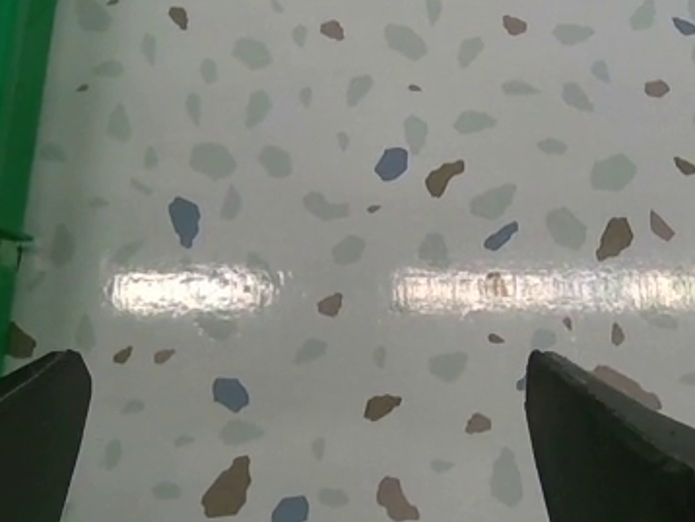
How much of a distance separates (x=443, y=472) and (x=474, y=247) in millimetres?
90

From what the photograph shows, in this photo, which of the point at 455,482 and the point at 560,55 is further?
the point at 560,55

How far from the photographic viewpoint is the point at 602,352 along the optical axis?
0.985 ft

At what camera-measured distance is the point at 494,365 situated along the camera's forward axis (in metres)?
0.300

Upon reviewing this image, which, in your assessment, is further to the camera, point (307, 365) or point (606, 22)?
point (606, 22)

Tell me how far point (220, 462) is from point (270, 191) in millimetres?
111

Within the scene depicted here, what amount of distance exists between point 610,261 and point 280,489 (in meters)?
0.160

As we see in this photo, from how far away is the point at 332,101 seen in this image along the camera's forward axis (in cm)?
32.1

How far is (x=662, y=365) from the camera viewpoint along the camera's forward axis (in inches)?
11.76

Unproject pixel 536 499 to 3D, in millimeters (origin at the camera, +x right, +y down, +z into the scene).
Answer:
(72, 91, 291)

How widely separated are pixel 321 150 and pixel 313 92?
2.6 cm

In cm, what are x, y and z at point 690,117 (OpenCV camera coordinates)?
(14.4, -6.1, 31.6)

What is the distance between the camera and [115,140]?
0.320 metres

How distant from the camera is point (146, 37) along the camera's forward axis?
32.8 centimetres

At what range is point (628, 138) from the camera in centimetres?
31.5

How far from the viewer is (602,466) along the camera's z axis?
0.354 ft

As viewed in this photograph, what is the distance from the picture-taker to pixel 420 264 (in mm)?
308

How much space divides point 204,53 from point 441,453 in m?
0.194

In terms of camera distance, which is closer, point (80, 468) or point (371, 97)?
point (80, 468)

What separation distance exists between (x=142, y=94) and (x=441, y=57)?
12.9 centimetres

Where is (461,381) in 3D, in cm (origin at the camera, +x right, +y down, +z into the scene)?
(4.5, 4.7, 30.0)
